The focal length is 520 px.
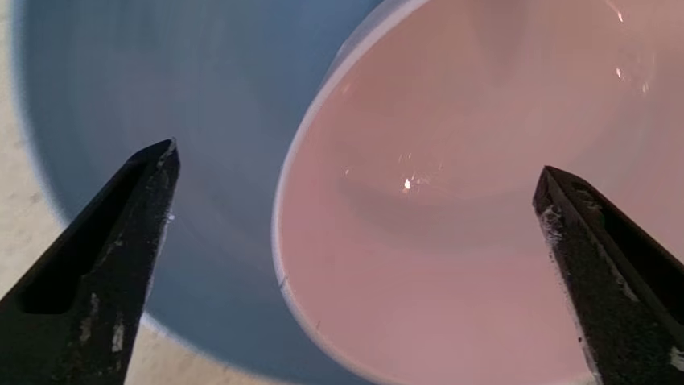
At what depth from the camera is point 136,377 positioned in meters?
0.22

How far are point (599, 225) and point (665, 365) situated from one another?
0.03 m

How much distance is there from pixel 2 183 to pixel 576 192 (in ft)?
0.57

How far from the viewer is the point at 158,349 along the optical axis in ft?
0.73

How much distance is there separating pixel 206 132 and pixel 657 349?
132mm

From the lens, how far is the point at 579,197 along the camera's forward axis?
11.0 cm

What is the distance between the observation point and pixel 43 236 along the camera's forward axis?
0.18 m

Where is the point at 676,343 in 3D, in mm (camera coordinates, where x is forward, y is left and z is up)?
(77, -47, -21)

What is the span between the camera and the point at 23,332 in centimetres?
6.8

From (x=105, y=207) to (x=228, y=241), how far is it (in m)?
0.09

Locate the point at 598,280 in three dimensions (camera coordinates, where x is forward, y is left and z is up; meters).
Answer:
(0.099, -0.047, -0.016)

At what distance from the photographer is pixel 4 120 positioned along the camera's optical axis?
0.516 ft

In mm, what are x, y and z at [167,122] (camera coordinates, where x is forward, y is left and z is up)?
(161, 55, 22)

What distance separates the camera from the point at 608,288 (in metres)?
0.10

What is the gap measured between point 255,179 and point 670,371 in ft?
0.42

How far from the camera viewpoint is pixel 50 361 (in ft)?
0.21

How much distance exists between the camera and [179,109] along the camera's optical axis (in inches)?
6.31
